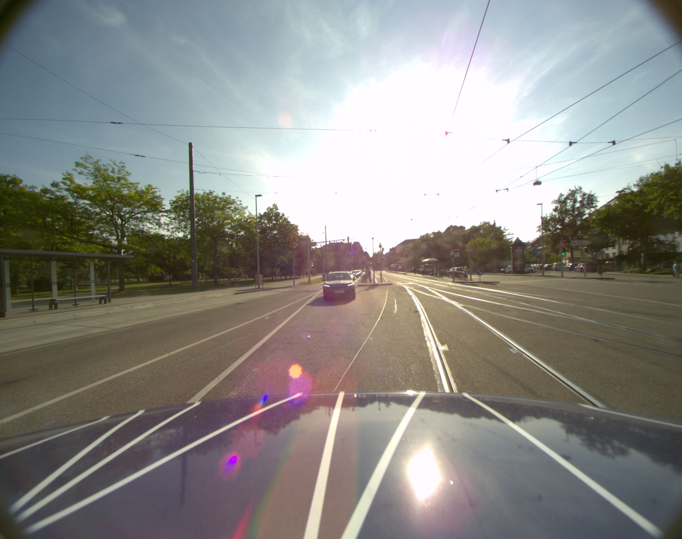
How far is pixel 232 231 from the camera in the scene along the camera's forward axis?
2695 cm

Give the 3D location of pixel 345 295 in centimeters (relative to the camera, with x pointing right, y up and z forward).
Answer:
(20, -124, 1300)

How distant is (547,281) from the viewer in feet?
62.2

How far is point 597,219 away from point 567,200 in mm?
28691

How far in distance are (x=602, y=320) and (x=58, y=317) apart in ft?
59.6

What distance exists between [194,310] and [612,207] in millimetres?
46264

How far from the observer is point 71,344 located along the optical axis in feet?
20.9

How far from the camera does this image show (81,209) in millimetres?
19960

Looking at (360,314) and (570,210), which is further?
(570,210)

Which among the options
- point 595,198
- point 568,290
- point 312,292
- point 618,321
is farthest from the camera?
point 595,198

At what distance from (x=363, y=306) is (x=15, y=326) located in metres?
11.6

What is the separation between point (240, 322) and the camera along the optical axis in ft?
27.9

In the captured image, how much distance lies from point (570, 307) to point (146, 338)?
1386 cm

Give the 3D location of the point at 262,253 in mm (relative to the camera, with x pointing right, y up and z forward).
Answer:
(-12204, 2825, 36749)

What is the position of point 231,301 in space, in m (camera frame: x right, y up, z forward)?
(-6.84, -1.79, 14.76)

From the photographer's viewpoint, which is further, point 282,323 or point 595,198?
point 595,198

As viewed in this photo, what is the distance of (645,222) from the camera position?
2691 centimetres

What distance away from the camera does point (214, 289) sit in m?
24.8

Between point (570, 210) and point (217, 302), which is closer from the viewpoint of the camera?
point (217, 302)

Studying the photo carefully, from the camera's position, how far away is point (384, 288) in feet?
61.9

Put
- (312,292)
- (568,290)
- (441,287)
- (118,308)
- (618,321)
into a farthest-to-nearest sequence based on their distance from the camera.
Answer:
(312,292) → (441,287) → (568,290) → (118,308) → (618,321)

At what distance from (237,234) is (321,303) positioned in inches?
831

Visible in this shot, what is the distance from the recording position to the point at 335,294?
12315 mm
